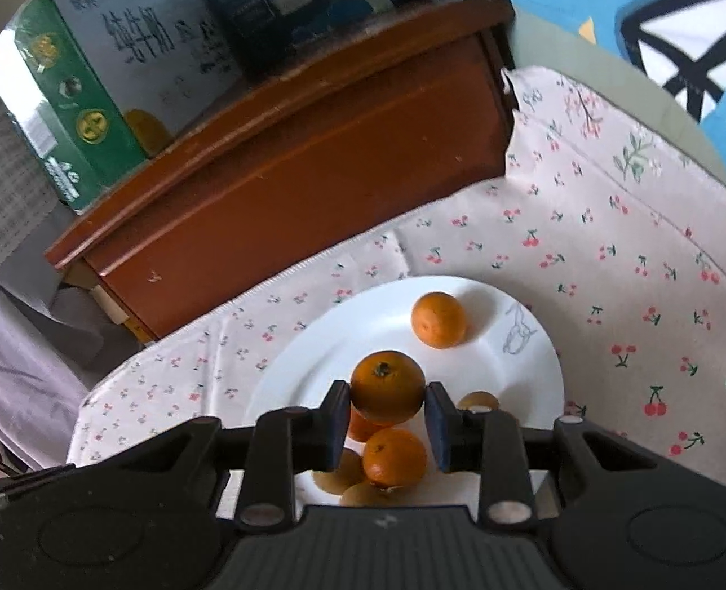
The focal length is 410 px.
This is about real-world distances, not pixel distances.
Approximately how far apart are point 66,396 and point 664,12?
2.617 feet

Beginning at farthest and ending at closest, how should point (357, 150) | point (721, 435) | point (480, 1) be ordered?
point (357, 150), point (480, 1), point (721, 435)

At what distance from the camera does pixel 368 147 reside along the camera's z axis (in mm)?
340

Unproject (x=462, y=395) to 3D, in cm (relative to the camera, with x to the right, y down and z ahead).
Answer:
(5.6, 5.7, 22.9)

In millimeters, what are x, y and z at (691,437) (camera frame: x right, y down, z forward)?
(156, 69, 147)

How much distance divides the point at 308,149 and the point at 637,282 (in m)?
0.268

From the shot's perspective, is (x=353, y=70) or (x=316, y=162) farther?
(x=316, y=162)

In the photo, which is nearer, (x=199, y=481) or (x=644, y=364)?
(x=199, y=481)

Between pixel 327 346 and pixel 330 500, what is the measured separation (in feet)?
0.381

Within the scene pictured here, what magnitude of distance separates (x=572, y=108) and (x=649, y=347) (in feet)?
0.520

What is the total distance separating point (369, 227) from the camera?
1.281 feet

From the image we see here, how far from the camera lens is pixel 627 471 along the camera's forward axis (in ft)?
0.193

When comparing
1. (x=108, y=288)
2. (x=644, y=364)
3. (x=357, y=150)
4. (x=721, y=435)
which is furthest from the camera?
(x=108, y=288)

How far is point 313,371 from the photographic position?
0.962 ft

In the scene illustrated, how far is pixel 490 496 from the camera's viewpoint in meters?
0.062

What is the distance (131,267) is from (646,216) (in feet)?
1.452

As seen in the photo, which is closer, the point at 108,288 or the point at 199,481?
the point at 199,481

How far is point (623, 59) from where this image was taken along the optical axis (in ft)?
0.514

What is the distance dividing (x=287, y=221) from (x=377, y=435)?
0.764ft

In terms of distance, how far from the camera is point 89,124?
0.917 ft

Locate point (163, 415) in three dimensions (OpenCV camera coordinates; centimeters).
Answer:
(-18.8, 11.3, 35.2)

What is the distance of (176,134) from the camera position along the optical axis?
0.349 meters

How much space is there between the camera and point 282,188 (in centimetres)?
35.5
